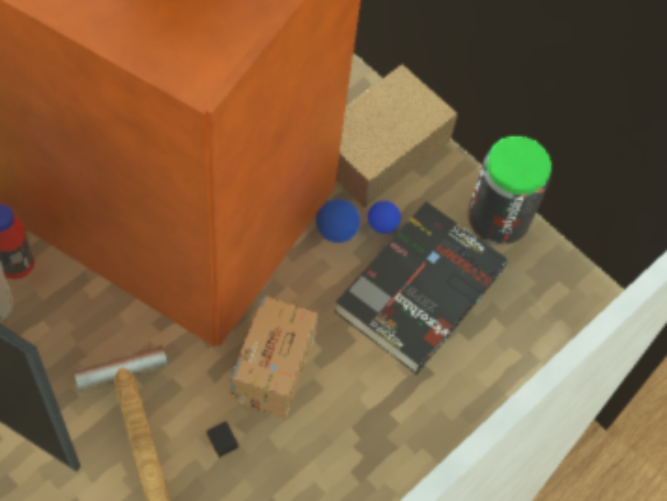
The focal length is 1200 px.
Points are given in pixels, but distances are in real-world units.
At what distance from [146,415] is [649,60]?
827mm

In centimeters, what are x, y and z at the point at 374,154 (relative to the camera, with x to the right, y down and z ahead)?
(5.3, -12.4, 155.1)

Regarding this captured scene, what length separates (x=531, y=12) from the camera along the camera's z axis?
178.0 centimetres

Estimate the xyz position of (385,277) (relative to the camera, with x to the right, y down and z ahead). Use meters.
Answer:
(0.065, 0.034, 1.516)

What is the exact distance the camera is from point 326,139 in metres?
1.426

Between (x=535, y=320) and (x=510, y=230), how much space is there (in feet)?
0.382

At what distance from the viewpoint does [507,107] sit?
1986 millimetres

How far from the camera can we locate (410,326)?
1.488m

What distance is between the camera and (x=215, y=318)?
4.647 ft

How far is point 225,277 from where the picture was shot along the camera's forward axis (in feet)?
4.406

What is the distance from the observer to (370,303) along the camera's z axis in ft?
4.914

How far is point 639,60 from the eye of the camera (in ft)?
5.478
